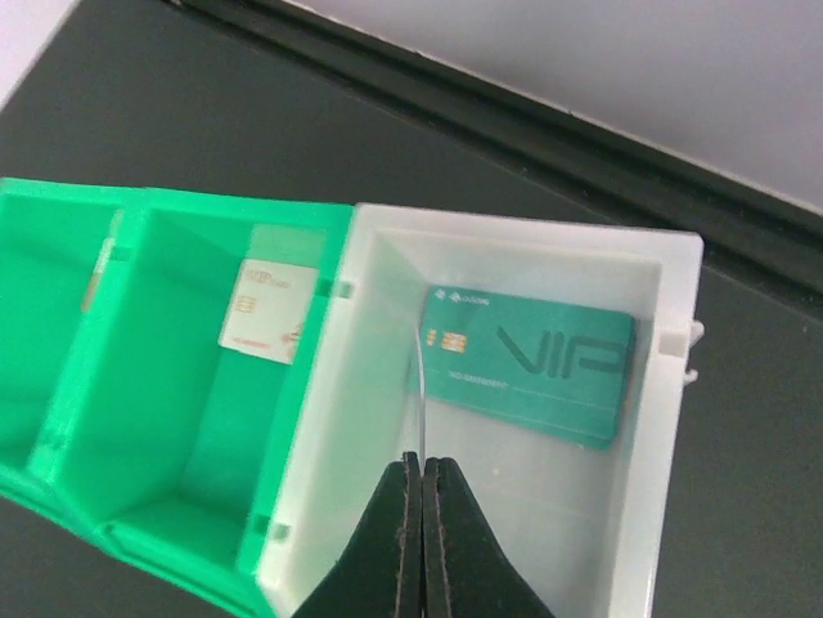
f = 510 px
Tell me the x, y and z of the teal credit card as seen from the camera, in metres, with x right, y down, z forward.
(0.060, 0.025, 0.224)
